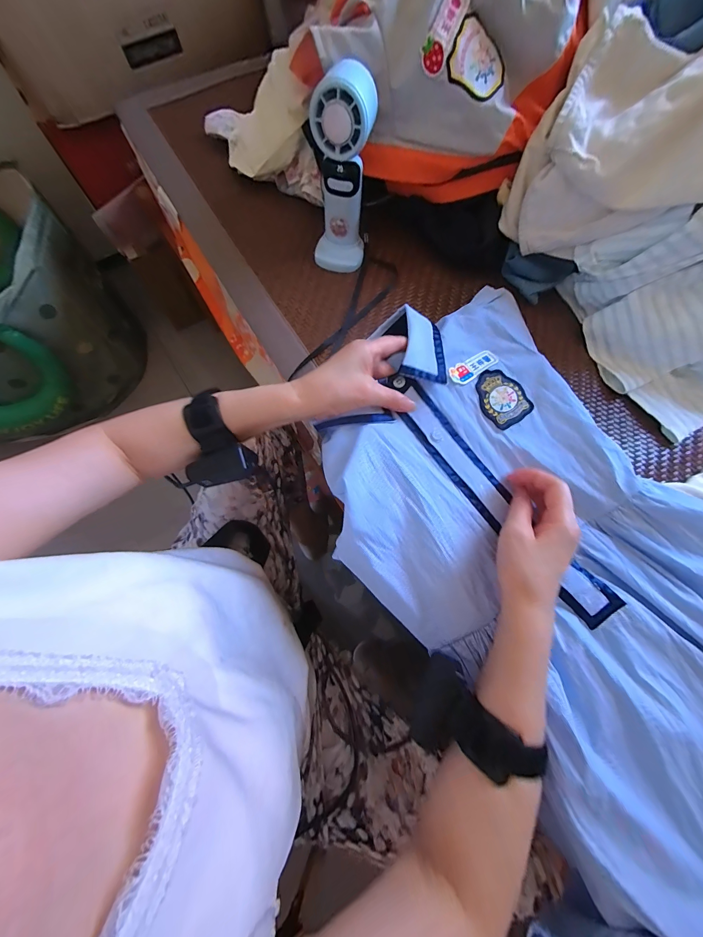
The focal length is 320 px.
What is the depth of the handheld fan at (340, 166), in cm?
37.7
